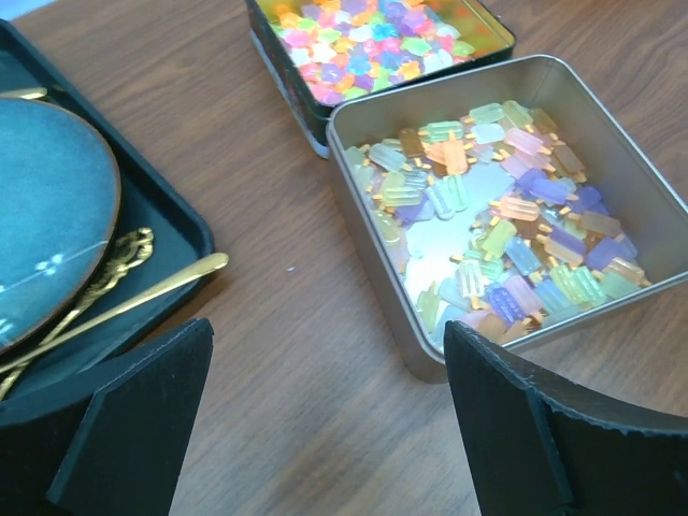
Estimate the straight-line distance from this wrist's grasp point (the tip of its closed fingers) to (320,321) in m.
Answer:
0.126

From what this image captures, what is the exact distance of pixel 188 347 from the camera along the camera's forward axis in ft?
0.414

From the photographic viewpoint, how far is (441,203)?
0.999ft

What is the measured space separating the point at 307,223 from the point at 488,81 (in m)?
0.174

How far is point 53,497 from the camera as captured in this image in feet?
0.224

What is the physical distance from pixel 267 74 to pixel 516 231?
0.821 ft

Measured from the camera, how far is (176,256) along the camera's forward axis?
0.289m

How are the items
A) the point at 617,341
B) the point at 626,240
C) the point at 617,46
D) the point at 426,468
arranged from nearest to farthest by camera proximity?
the point at 426,468 < the point at 617,341 < the point at 626,240 < the point at 617,46

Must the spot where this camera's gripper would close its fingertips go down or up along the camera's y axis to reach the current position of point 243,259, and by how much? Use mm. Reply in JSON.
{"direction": "up", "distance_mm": 26}

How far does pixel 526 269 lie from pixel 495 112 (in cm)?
13.7

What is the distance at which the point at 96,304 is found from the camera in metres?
0.272

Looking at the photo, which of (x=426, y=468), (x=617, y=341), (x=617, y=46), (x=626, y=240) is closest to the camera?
(x=426, y=468)

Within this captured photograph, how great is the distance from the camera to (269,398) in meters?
0.252

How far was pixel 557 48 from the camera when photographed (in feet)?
1.290

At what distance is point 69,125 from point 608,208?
40.0 cm

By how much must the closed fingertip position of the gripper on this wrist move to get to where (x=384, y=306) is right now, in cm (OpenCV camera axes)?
(2.9, 0.5, 12.0)

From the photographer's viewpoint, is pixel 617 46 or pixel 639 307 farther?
pixel 617 46

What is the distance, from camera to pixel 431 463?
238mm

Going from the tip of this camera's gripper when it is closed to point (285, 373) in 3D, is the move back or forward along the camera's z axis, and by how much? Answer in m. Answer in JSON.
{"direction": "forward", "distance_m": 0.110}

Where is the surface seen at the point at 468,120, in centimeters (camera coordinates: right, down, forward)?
(9.4, -11.2, 33.3)

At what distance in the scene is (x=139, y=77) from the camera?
1.192ft

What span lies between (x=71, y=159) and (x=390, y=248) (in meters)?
0.238

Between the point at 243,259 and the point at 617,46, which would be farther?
the point at 617,46

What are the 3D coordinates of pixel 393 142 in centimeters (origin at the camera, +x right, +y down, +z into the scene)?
(3.3, -9.1, 32.2)

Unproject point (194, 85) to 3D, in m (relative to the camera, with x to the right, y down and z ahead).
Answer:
(-0.136, -0.153, 0.361)

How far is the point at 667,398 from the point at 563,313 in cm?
8.0
